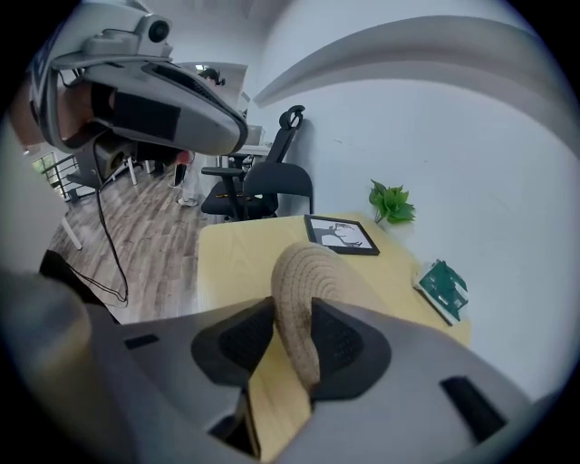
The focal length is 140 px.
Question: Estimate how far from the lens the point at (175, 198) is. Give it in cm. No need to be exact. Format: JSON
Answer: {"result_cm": 173}

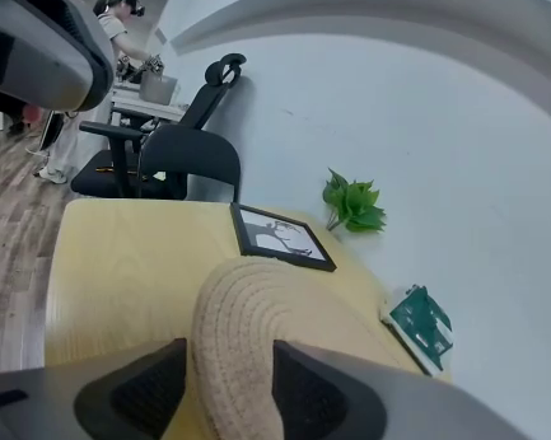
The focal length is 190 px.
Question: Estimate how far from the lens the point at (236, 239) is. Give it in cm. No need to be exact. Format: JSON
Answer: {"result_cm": 32}

